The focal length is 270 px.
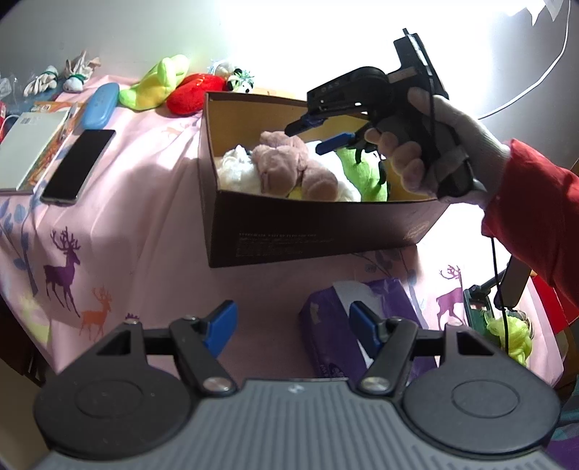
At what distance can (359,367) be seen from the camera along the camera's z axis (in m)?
0.182

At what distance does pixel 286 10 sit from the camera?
0.454m

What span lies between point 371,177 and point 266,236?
20.8 centimetres

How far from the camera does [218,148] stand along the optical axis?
37.8 centimetres

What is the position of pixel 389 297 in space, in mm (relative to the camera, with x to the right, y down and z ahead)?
(82, 52, 231)

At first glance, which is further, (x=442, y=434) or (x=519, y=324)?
(x=519, y=324)

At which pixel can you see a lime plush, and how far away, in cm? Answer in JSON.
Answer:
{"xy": [159, 83], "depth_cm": 41.0}

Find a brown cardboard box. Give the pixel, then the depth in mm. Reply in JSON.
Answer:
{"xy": [308, 231], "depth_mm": 259}

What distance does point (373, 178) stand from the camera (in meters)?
0.378

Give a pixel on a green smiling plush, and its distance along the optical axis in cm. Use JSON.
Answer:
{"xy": [366, 173], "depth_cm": 38.3}

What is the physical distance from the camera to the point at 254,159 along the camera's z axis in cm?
30.4

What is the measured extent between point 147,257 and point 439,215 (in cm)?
38.0

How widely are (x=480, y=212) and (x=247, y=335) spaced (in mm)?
636

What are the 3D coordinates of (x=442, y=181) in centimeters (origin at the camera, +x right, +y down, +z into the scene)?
(12.1, -4.9, 20.1)

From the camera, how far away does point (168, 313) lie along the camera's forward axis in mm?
229

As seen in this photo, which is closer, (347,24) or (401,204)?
(401,204)

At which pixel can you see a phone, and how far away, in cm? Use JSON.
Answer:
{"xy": [77, 165], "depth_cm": 29.8}

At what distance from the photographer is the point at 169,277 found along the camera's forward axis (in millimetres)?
254

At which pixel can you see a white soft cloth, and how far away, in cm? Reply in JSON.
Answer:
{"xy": [235, 169], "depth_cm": 29.1}

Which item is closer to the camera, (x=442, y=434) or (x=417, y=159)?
(x=442, y=434)

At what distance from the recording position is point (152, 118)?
431mm

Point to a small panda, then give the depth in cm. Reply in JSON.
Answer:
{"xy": [240, 81], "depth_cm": 50.7}

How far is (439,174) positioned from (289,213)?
0.134 metres
